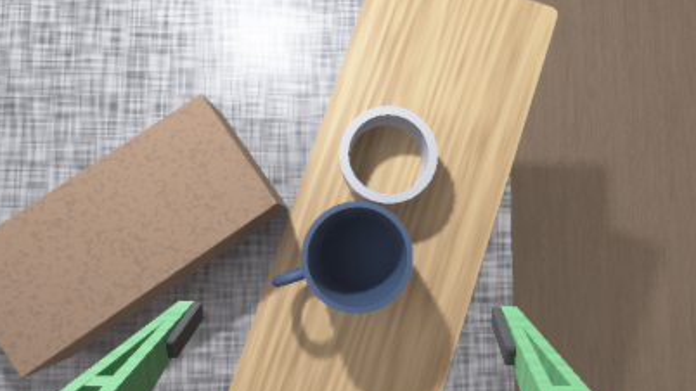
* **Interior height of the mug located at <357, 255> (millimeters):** 90
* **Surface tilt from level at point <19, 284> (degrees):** 0
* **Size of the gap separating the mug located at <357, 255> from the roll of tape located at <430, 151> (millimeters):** 7
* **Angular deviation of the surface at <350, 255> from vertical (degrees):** 90
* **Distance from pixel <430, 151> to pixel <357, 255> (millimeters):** 128
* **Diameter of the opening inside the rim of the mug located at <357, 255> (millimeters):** 83
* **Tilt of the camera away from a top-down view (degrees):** 5
